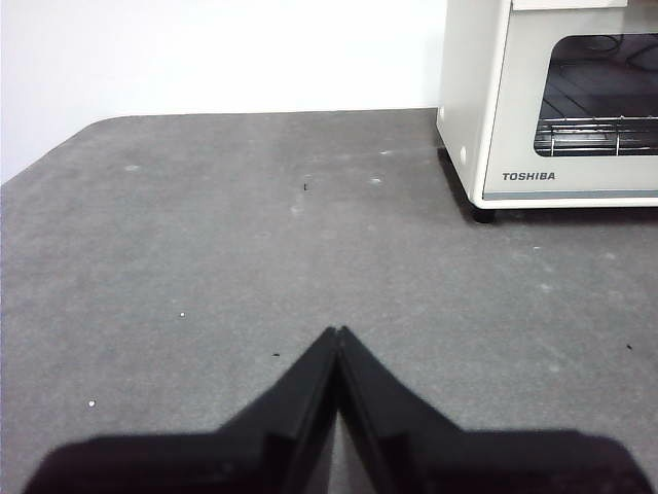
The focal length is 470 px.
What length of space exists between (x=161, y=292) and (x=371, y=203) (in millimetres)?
213

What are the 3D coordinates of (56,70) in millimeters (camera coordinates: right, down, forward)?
(-411, -260, 686)

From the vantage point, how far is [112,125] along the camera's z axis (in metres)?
0.689

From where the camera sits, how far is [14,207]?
0.472 metres

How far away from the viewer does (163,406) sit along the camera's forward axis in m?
0.261

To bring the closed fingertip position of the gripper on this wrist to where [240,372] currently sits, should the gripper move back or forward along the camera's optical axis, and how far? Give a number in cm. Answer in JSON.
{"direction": "forward", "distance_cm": 14.7}

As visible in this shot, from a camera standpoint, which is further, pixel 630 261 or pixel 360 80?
pixel 360 80

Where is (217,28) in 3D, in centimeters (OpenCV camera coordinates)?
(-16.7, -30.7, 65.6)

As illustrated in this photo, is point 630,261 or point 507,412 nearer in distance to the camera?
point 507,412

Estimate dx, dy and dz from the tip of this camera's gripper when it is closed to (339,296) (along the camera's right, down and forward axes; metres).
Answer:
(0.002, 0.009, 0.204)

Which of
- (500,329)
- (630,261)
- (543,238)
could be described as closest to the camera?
(500,329)

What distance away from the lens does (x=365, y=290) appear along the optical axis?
0.342 metres

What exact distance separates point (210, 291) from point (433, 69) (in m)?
0.504

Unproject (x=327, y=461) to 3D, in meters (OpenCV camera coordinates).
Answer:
(-0.002, 0.047, 0.104)

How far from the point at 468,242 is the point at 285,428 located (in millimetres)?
338

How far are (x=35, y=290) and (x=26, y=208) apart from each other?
159 millimetres

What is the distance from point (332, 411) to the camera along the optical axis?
110 mm

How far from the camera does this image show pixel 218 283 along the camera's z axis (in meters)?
0.355

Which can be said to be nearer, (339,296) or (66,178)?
(339,296)

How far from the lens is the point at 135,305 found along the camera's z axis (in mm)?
336

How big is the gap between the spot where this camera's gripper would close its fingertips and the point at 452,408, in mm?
149

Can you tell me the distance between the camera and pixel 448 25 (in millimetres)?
484

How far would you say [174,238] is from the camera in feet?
1.349

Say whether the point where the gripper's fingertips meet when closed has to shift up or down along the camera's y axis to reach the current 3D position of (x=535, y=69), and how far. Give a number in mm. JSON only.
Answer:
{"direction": "up", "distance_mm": 152}

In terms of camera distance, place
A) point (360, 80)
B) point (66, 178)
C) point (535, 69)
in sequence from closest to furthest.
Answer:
point (535, 69) → point (66, 178) → point (360, 80)

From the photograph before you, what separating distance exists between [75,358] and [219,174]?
28.2cm

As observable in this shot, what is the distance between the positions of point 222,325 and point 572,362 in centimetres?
22.0
